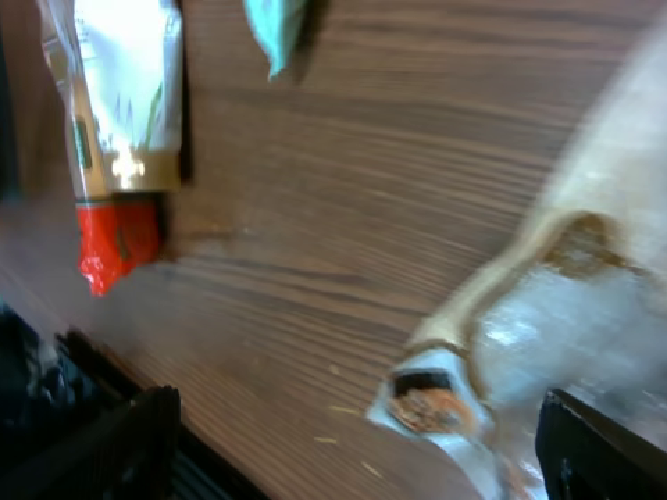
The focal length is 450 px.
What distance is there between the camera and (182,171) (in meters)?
0.336

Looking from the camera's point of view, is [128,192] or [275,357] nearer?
[275,357]

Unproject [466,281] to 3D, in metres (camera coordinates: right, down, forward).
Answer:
(0.060, 0.014, 0.202)

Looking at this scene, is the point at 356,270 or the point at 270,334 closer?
the point at 356,270

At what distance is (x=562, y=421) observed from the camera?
81 millimetres

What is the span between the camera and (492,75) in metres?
0.178

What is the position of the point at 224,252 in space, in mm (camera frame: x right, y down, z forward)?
(-76, 1, 320)

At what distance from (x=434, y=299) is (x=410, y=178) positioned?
0.059 meters

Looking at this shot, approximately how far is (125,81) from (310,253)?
170 millimetres

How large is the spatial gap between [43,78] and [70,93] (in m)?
0.206

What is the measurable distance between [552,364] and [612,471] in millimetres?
108

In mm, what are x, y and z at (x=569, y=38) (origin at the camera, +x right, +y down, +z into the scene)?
(85, -77, 157)

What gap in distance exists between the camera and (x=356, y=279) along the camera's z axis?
24.5 cm

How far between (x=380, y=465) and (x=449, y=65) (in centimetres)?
21.8

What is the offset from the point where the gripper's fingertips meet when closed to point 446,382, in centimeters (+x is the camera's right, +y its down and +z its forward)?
(4.4, 2.2, 9.6)

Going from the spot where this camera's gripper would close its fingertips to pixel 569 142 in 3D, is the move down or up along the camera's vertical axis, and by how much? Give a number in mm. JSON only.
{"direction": "up", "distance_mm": 75}

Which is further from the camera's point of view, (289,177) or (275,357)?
(275,357)

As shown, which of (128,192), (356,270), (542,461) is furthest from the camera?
(128,192)

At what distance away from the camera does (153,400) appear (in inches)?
3.47

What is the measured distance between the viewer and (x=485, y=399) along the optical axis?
186 millimetres

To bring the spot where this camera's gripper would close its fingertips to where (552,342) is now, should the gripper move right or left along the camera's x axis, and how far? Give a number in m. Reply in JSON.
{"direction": "right", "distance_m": 0.076}

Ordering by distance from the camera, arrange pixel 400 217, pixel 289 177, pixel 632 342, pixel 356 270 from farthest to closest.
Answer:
pixel 289 177 > pixel 356 270 > pixel 400 217 > pixel 632 342

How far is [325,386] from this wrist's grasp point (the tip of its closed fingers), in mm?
190

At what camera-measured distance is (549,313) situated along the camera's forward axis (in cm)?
15.9

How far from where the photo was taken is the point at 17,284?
667 mm

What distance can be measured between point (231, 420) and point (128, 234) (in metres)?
0.162

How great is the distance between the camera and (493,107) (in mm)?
180
